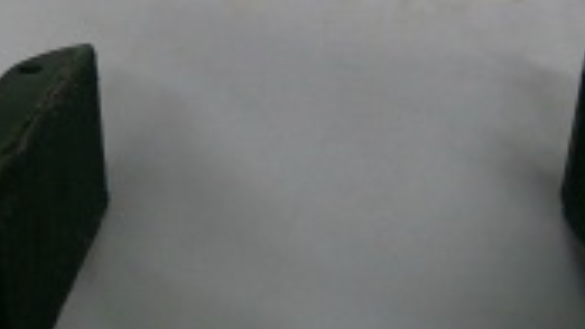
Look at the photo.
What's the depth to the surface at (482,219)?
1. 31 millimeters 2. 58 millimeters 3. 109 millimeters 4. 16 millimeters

3.

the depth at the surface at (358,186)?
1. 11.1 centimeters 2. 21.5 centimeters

1.

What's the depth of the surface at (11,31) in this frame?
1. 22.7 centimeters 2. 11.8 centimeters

2.

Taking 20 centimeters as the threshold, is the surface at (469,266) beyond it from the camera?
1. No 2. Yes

1.

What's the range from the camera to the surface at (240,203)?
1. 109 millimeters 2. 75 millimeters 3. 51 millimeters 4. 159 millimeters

1.

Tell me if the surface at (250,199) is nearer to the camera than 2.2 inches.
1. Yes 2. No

2.

